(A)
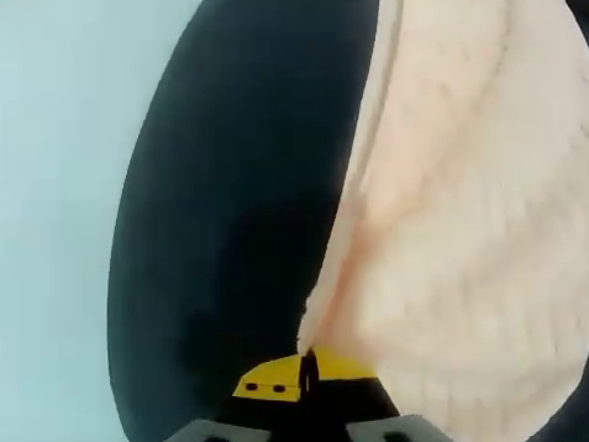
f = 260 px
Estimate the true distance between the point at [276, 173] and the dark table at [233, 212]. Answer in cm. About 4.4 cm.
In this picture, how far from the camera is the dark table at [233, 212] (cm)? About 18.9 cm.
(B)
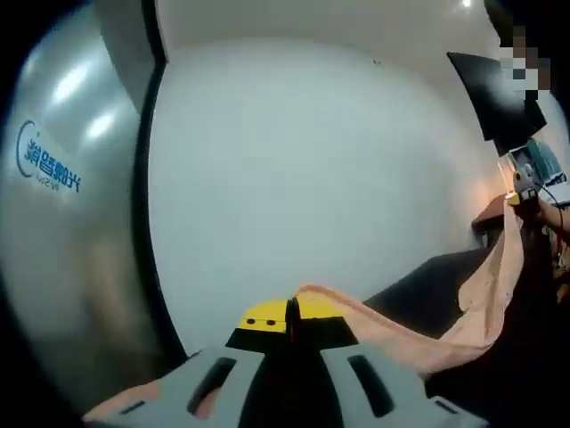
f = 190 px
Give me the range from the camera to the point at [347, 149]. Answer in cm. About 80.3 cm.
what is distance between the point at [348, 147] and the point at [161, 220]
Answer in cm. About 84.1 cm.
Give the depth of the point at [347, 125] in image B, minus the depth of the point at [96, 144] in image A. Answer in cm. 57.2 cm.
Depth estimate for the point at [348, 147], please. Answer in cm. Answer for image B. About 80.7 cm.
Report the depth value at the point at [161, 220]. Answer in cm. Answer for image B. About 57.4 cm.
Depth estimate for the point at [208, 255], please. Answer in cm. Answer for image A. About 19.9 cm.
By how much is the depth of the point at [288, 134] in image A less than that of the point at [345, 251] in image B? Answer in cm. 51.8 cm.
